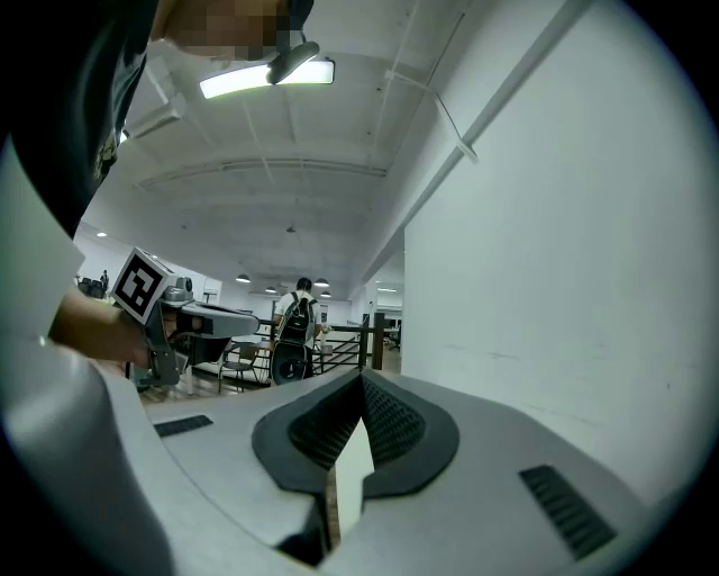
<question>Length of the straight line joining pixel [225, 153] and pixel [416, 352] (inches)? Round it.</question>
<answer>I get 154 inches.</answer>
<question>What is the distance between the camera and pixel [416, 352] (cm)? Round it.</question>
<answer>Depth: 124 centimeters.</answer>
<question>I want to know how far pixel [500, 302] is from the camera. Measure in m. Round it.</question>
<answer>Somewhere near 0.57 meters.</answer>
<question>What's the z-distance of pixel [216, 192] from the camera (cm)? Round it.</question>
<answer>Depth: 305 centimeters.</answer>
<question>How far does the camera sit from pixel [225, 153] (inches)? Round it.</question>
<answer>I'd estimate 77 inches.</answer>
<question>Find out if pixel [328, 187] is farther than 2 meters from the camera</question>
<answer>yes</answer>
